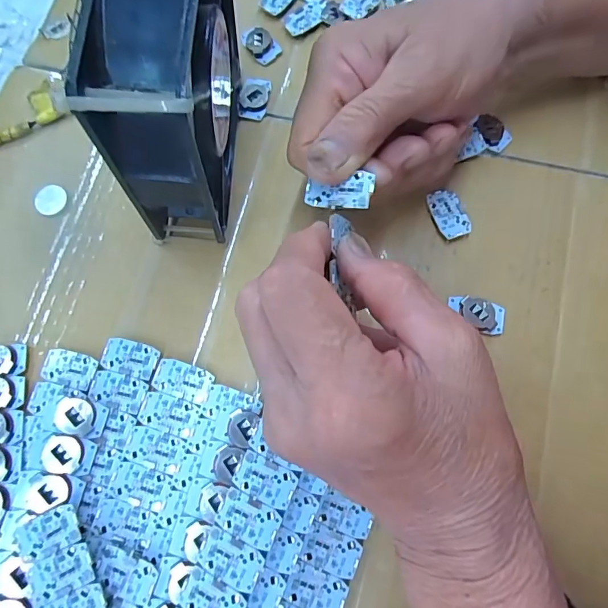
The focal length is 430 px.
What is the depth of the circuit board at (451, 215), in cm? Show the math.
Edges: (436, 190), (461, 237)
Physical size ≈ 3.0 cm
Apparent size = √((461 - 436)² + (237 - 190)²) = 53 px
Depth = focal length × physical size / apparent size = 430 × 3.0 / 53 = 24.3 cm
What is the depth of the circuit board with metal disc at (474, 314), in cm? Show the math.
Edges: (447, 302), (505, 323)
Physical size ≈ 3.3 cm
Apparent size = √((505 - 447)² + (323 - 302)²) = 62 px
Depth = focal length × physical size / apparent size = 430 × 3.3 / 62 = 22.9 cm
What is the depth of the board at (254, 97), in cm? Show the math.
Edges: (254, 78), (254, 121)
Physical size ≈ 2.7 cm
Apparent size = 121 - 78 = 43 px
Depth = focal length × physical size / apparent size = 430 × 2.7 / 43 = 27.0 cm
